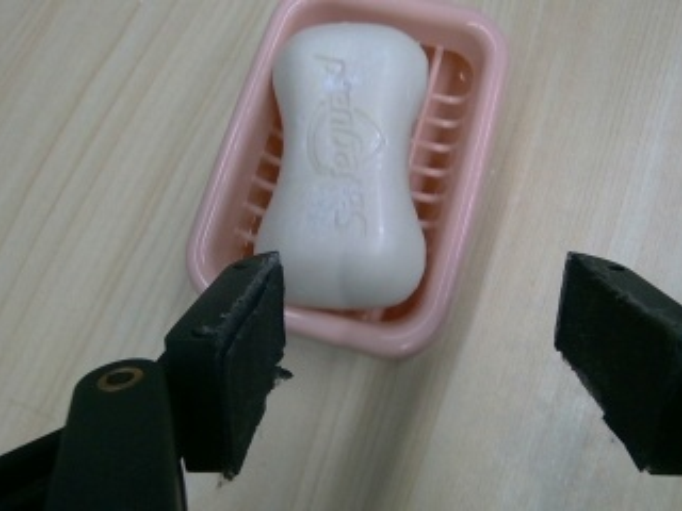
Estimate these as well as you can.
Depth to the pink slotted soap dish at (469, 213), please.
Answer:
14.1 centimetres
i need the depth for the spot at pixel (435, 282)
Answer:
13.8 centimetres
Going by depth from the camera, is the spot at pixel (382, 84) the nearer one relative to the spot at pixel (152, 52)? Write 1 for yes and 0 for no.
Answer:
1
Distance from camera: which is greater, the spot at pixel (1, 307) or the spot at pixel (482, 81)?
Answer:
the spot at pixel (1, 307)
